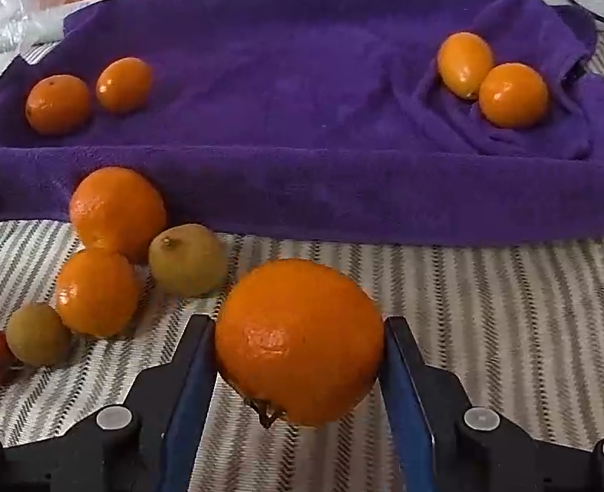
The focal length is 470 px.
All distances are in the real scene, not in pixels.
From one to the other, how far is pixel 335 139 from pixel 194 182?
77mm

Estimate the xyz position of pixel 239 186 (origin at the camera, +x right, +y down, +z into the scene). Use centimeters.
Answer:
(-2.3, -2.2, 17.4)

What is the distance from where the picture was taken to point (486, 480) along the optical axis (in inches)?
2.61

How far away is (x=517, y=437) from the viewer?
73mm

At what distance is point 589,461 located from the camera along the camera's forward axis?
6.9 centimetres

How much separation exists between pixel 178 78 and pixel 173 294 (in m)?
0.164

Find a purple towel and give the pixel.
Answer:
[289,147]

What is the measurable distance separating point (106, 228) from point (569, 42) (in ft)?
0.808

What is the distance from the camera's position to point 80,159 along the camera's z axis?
0.602 ft

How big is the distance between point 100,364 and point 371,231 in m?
0.113

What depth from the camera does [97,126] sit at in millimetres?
254

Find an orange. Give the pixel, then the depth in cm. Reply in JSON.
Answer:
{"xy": [301, 343], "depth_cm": 10.2}

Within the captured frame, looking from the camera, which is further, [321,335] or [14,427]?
[14,427]

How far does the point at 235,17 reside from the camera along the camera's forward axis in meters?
0.313

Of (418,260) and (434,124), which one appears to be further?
(434,124)

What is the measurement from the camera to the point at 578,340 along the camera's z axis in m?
0.143

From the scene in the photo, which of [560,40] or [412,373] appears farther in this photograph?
[560,40]

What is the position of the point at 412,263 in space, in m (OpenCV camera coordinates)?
(0.042, 0.007, 0.175)

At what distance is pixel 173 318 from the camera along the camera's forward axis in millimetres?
169
